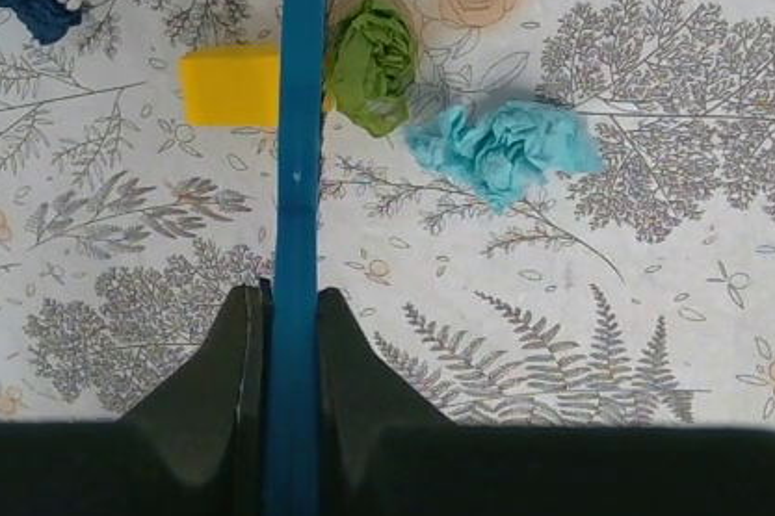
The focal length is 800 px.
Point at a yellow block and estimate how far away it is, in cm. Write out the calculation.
Location: (225, 73)
Edges: (230, 47), (230, 125)
Apparent size = 125 - 47 = 78 px
Real size ≈ 2.7 cm
Distance from the camera = focal length · real size / apparent size = 800 · 2.7 / 78 = 27.7 cm
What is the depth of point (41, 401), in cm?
39.7
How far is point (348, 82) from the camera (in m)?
0.27
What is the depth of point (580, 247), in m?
0.30
